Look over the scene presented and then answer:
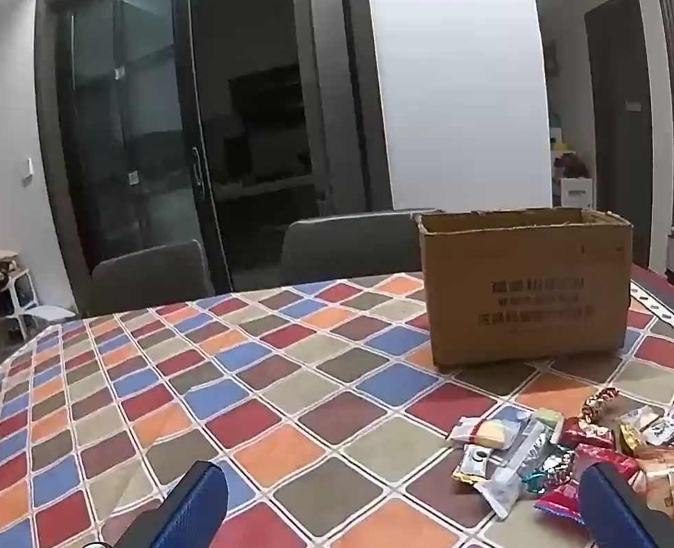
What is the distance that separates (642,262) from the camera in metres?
2.51

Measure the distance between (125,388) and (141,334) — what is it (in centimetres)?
22.1

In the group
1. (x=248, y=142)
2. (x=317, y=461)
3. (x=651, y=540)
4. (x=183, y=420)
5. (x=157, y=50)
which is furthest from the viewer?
(x=248, y=142)

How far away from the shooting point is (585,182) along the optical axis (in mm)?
3173

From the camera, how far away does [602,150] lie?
295.8cm

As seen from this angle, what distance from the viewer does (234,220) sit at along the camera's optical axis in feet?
7.02

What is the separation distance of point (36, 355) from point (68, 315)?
1.08m

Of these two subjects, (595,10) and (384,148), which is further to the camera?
(595,10)

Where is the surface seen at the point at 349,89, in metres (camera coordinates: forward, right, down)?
(1.508, 0.025, -0.697)

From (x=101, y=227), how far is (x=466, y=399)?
1.94 metres

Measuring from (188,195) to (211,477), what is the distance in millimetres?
1782

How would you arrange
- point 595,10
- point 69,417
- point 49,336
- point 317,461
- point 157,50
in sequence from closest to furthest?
1. point 317,461
2. point 69,417
3. point 49,336
4. point 157,50
5. point 595,10

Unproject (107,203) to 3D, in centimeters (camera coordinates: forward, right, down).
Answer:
(178.1, -107.6, -36.2)

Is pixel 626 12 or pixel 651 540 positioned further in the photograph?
pixel 626 12

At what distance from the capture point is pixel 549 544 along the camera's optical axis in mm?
210

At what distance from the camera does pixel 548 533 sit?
0.722ft

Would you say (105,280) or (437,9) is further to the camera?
(437,9)

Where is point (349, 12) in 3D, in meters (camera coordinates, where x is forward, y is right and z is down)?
(1.329, 0.007, -0.947)

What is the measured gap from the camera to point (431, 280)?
42.3cm

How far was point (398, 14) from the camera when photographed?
4.280 ft

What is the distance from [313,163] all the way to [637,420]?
162.8 cm

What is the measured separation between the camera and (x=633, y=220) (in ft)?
8.69

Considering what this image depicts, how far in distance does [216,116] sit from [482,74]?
1.28 metres
